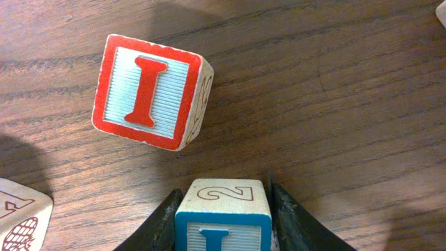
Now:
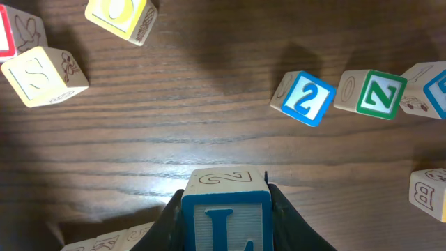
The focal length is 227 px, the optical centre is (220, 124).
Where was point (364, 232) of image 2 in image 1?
out of view
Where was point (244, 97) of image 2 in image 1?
out of view
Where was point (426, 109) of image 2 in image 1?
out of view
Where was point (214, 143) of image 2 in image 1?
out of view
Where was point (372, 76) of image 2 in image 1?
out of view
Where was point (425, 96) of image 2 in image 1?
out of view
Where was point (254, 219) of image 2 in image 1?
moved
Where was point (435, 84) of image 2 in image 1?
out of view
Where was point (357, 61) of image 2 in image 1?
[406, 233]
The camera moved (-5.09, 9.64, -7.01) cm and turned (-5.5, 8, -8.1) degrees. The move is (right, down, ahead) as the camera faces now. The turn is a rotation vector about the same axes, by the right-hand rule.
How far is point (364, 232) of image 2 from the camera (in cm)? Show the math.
Same point in image 1: out of view, so can't triangulate
Estimated depth: about 20.9 cm
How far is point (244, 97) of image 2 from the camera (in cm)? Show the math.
Same point in image 1: out of view, so can't triangulate
Estimated depth: about 18.1 cm
